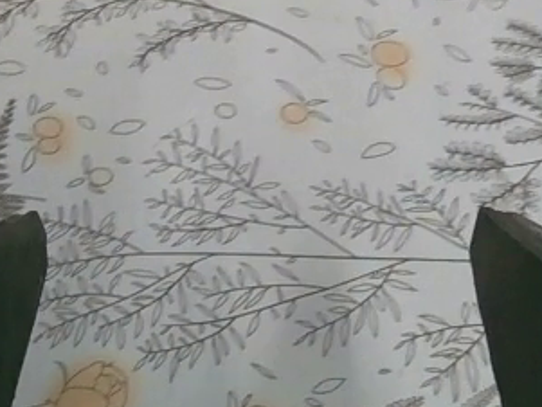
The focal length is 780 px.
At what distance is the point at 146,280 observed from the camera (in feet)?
0.73

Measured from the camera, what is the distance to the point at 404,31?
0.27 m

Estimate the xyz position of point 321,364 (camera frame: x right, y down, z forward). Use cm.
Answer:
(1.4, 4.4, 21.8)

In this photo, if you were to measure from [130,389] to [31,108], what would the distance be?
0.09 meters

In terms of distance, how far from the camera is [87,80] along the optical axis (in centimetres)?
24.9

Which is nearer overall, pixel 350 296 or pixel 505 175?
pixel 350 296

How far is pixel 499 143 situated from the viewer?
254 millimetres

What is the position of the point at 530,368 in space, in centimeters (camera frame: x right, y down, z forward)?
(3.9, 2.5, 12.1)

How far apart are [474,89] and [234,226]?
0.317 ft

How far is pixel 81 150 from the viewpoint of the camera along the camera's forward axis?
9.40 inches

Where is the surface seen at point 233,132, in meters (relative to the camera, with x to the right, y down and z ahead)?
(-0.012, -0.023, 0.247)

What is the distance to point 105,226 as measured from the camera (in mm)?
229

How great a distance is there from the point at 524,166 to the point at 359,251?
0.210 ft

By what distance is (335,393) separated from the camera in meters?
0.21

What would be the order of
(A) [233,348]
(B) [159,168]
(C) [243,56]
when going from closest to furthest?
(A) [233,348], (B) [159,168], (C) [243,56]

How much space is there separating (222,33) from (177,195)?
2.48 inches

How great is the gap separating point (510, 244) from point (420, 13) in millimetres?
164

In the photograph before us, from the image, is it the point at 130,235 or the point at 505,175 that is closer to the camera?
the point at 130,235

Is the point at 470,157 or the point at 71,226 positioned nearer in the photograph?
the point at 71,226

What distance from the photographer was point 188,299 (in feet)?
0.73

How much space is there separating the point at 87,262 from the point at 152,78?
0.07 meters

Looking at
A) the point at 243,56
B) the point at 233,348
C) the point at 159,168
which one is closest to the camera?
the point at 233,348

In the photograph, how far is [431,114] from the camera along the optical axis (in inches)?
10.09
